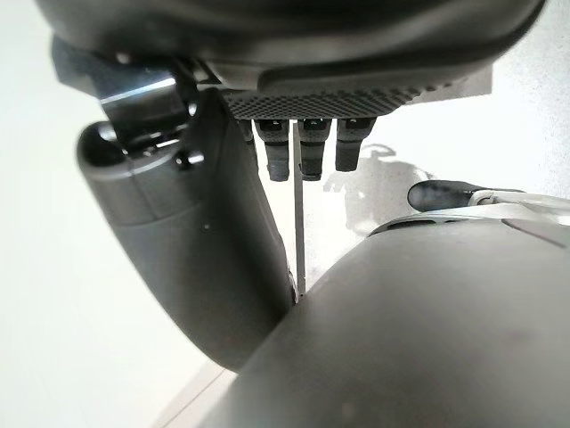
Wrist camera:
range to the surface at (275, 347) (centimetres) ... 8
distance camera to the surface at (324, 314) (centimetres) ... 8
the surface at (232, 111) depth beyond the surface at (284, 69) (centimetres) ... 3
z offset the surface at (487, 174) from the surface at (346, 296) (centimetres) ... 47
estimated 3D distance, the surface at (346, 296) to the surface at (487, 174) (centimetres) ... 63
